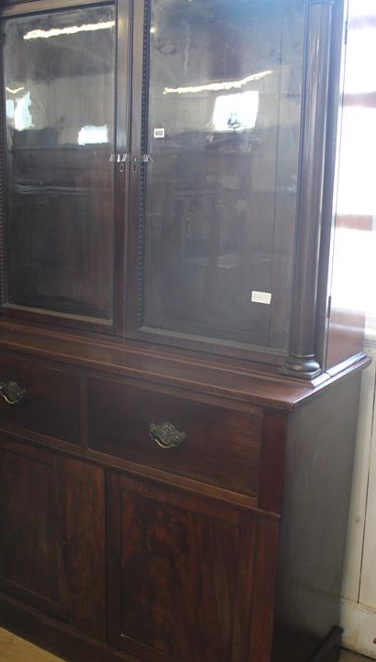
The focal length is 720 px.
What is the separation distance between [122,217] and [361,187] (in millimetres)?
608

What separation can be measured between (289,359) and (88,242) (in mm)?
672

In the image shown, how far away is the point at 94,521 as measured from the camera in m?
1.93

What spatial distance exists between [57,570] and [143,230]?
3.28 feet

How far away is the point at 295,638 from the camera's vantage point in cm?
182

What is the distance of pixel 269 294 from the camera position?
1.69 m

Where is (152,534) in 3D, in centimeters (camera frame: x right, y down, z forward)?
(-9, 52, 183)

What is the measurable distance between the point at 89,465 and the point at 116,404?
0.21 m

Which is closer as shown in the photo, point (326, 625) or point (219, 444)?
point (219, 444)

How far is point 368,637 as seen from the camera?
6.95ft

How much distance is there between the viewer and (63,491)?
1973mm

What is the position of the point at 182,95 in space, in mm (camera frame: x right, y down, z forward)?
(-15, -571, 1742)

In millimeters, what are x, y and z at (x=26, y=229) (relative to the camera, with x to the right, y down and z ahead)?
(-479, -301, 2117)

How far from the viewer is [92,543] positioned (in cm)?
195

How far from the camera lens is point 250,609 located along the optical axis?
66.7 inches

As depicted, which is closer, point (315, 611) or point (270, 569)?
point (270, 569)

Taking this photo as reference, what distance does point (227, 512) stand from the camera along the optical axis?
66.1 inches

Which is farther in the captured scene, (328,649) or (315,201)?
(328,649)

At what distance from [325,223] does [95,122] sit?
704mm

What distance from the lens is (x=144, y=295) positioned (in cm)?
189

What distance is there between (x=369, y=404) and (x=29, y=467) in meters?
0.97
